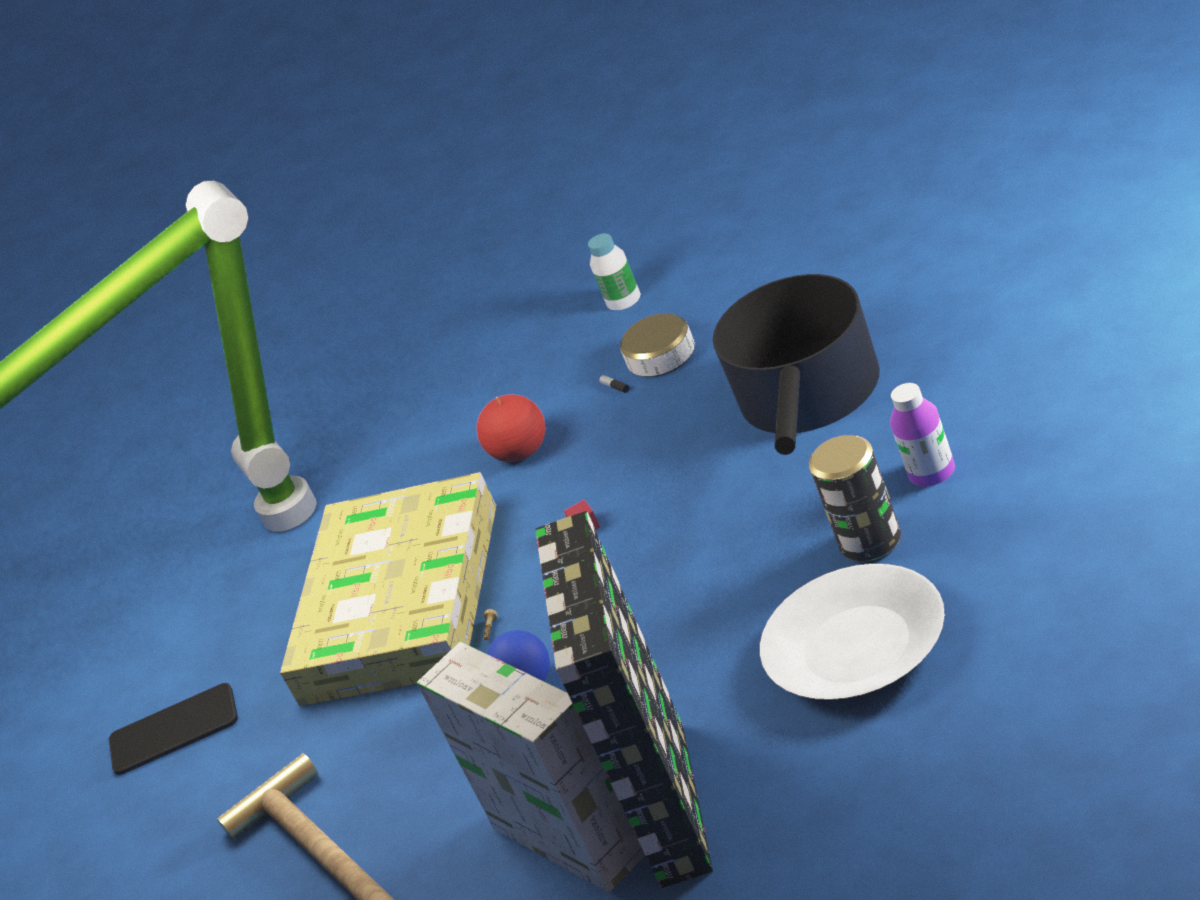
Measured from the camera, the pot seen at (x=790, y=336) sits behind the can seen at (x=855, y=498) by 1.2 feet.
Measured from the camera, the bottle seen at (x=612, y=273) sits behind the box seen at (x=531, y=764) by 2.6 feet.
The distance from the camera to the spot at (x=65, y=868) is 8.5 feet.
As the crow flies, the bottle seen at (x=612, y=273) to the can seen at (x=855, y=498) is 2.1 feet.
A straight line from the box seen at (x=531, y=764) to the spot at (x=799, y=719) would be 1.0 feet long.
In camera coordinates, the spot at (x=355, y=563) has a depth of 9.0 feet.
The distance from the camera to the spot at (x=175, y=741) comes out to 8.8 feet.
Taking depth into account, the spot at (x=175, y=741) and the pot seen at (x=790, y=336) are 2.7 feet apart.
